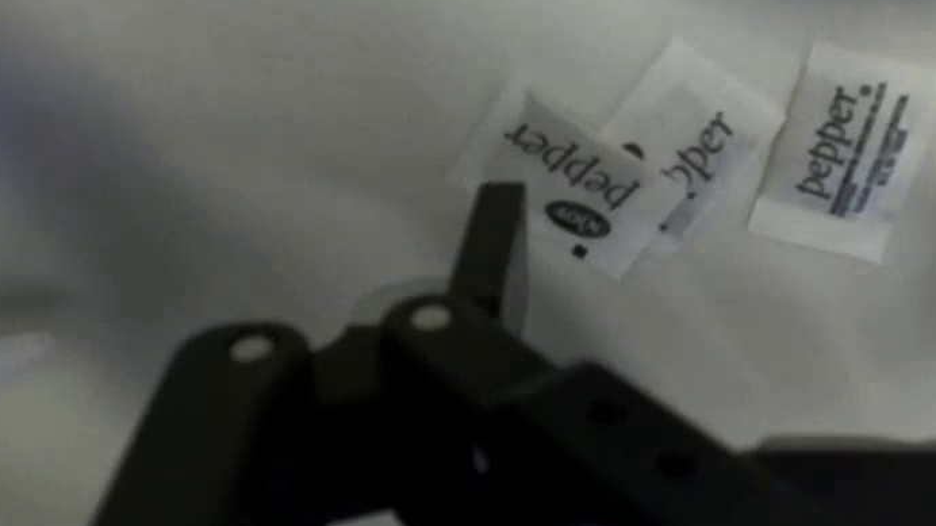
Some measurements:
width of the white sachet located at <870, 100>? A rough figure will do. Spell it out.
twenty-six millimetres

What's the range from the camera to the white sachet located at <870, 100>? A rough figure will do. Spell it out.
one hundred seventy-four millimetres

